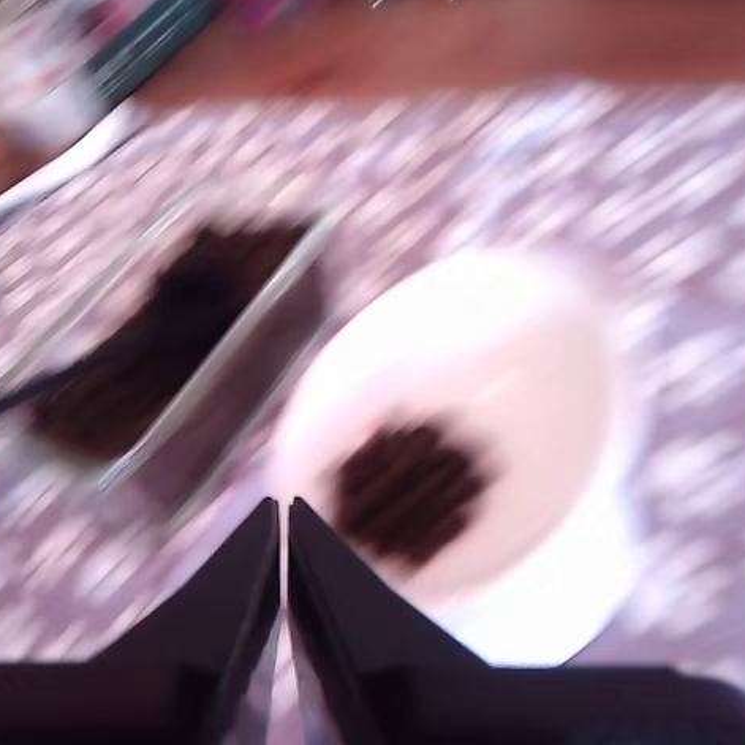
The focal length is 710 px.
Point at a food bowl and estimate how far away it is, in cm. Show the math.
Position in the image: (491, 342)
Edge pixels: (351, 321), (630, 548)
Size in the image = sqrt((630 - 351)**2 + (548 - 321)**2) = 360 px
Real size ~ 13.1 cm
Distance from the camera = focal length * real size / size in the image = 710 * 13.1 / 360 = 25.8 cm
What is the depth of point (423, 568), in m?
0.228
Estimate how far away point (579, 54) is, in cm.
47.6
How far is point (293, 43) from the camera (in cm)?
67.2
